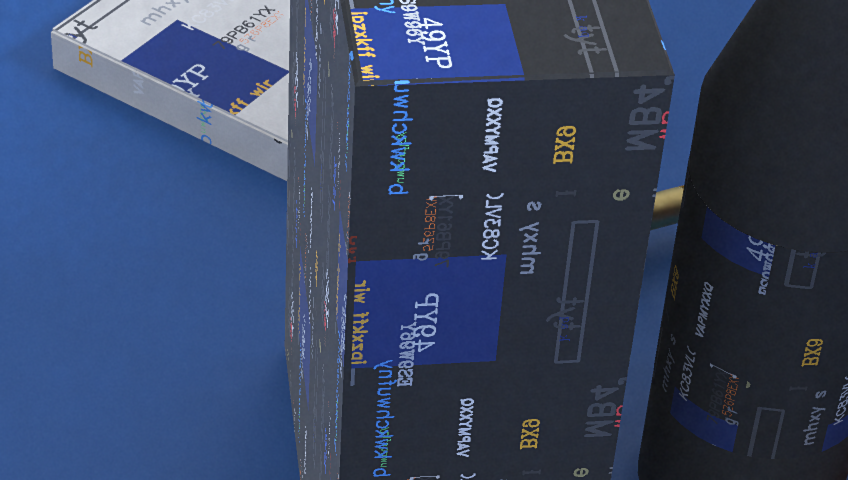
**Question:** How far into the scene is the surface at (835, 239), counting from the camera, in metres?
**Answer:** 0.552

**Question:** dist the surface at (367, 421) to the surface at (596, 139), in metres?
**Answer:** 0.091

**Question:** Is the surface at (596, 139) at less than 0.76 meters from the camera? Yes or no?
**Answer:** yes

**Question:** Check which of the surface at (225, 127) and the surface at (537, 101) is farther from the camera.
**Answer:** surface at (225, 127)

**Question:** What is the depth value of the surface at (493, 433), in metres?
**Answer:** 0.509

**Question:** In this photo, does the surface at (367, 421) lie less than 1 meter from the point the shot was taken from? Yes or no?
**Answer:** yes

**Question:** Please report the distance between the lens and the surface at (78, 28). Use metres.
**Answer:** 0.775

